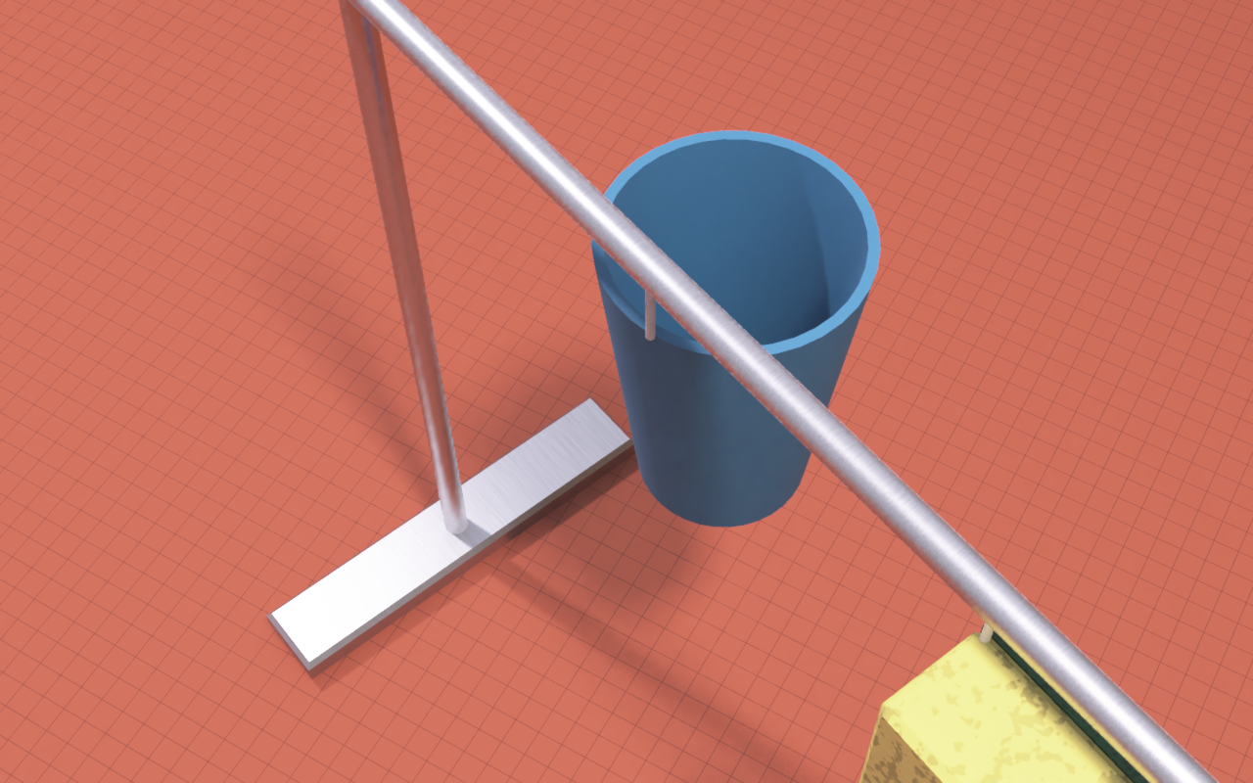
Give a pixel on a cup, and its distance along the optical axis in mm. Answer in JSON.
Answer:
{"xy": [769, 276], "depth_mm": 490}

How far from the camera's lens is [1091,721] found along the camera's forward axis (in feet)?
1.102

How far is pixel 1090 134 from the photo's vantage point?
2.677ft

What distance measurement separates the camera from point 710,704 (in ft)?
2.168

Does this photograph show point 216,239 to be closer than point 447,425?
No

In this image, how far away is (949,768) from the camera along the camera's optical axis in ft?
1.144

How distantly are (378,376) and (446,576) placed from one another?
0.107 m

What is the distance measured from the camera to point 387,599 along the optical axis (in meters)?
0.674

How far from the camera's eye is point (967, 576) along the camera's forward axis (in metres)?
0.350

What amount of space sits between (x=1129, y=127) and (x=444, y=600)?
1.288 feet

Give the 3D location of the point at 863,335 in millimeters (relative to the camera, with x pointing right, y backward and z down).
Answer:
(103, -754, -24)

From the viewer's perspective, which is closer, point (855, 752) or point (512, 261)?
point (855, 752)

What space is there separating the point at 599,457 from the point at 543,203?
14.7 centimetres

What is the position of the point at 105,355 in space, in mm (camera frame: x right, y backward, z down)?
(-225, -753, -15)

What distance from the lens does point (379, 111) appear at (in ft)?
1.596

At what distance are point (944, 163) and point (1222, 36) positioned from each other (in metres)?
0.164

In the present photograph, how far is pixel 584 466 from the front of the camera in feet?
2.315

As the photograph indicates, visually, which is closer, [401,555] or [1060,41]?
[401,555]
